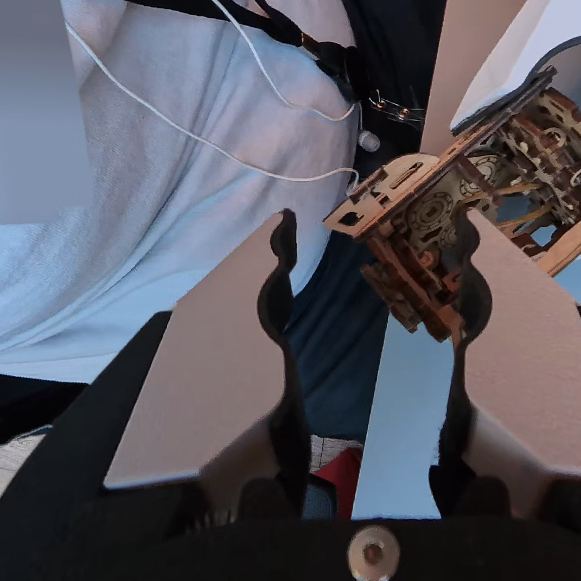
Is pixel (8,377) at less than 30cm from the camera? Write 1 for yes and 0 for no.
0

distance from camera to pixel (146,402) in centimeters? Digits only.
8.1

Can you tell how far pixel (568,373) is from the camera in centimeters? Digits only.
7.0

Please identify which of pixel (499,91) and pixel (368,133) is nearest the camera.
pixel (499,91)

Pixel (146,402) to pixel (467,443), how far in centimeters? Digits only.
5.4

distance camera pixel (142,104)
Give it in centimeters. Digits only.
19.5

